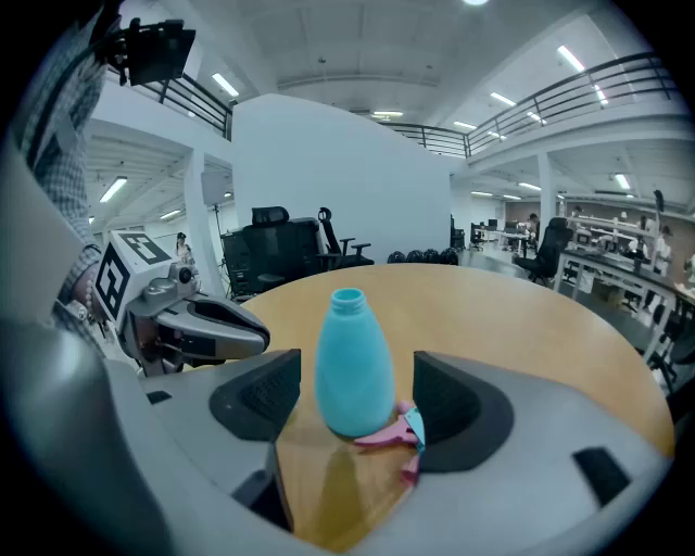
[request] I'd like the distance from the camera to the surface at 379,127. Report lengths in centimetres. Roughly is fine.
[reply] 222
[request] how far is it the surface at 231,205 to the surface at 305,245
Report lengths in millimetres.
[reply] 4075
